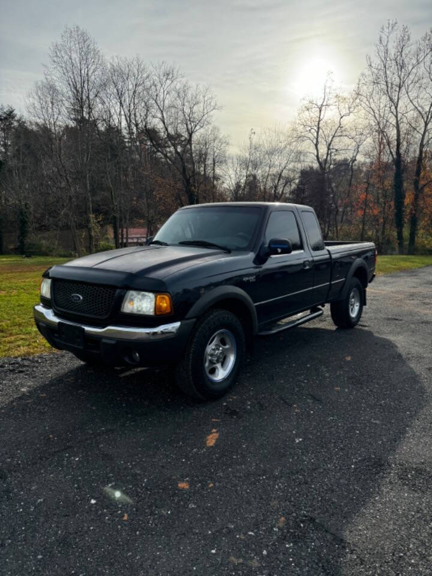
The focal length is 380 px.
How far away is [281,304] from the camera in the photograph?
187 inches

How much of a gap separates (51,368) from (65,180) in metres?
21.7

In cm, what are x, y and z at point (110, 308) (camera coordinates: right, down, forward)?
(-95, 18, 343)

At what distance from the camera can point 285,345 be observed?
5.82 m

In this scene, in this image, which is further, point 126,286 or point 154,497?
point 126,286

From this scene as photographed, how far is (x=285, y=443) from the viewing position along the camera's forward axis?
123 inches

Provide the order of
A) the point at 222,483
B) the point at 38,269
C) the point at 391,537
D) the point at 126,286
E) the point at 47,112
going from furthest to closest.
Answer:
the point at 47,112 > the point at 38,269 > the point at 126,286 > the point at 222,483 > the point at 391,537

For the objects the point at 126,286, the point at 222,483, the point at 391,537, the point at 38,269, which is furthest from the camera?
the point at 38,269

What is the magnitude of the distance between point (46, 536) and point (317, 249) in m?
4.70

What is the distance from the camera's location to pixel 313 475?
271 cm

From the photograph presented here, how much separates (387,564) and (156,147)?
34.6m

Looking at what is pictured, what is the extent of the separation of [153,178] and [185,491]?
31606 mm

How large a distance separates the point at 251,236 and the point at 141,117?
32.0 meters

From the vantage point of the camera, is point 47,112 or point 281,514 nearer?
point 281,514

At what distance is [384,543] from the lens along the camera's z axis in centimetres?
212

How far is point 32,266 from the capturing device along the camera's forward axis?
19922 millimetres

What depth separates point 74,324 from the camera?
3.58m

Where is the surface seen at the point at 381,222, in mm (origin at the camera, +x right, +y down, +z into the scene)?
(15245, -6059, 35156)

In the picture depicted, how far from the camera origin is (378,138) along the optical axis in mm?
33125

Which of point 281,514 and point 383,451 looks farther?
point 383,451

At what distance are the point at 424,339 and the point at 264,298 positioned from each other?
3.40 meters

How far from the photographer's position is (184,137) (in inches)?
1313

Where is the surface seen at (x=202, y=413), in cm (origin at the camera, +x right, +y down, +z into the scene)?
(-13, 119, 363)
